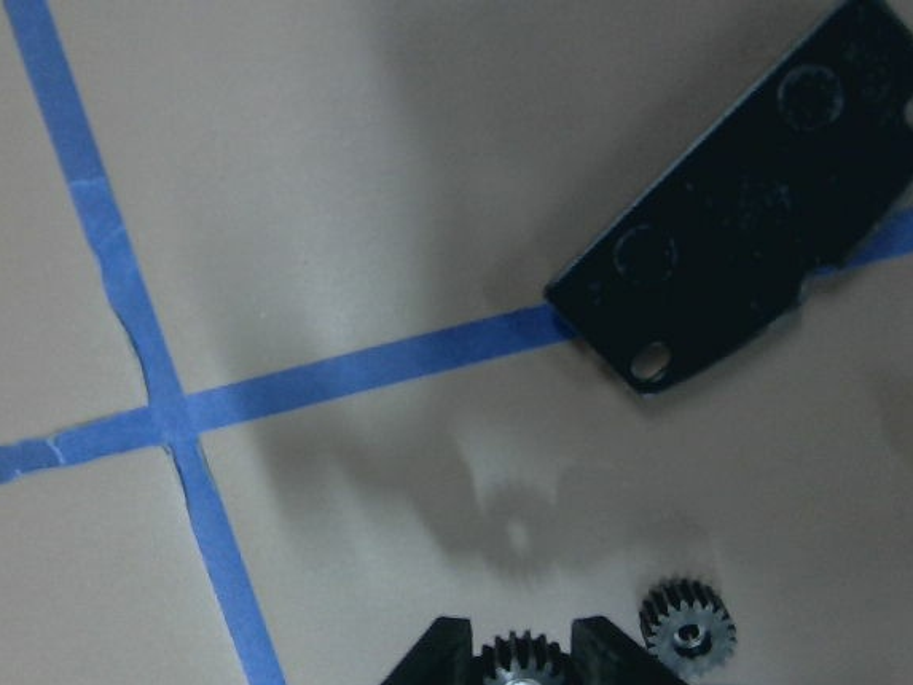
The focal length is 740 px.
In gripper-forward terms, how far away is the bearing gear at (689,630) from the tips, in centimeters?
Looking down the gripper's axis, the fingertips are behind the bearing gear at (689,630) by 2.3 cm.
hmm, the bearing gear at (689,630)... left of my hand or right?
Aligning the TCP with the bearing gear at (689,630) requires a shift to the right.
